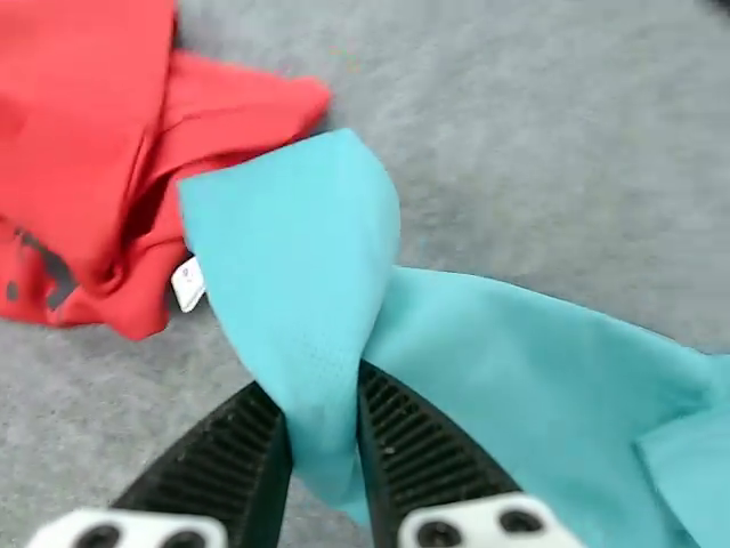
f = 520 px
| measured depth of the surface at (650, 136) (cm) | 28 |
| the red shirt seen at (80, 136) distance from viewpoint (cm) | 20 |
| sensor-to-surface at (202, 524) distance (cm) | 7 |
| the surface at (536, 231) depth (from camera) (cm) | 28 |
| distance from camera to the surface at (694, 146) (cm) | 29 |
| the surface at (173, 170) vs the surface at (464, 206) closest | surface at (173, 170) |
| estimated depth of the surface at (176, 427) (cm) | 25 |
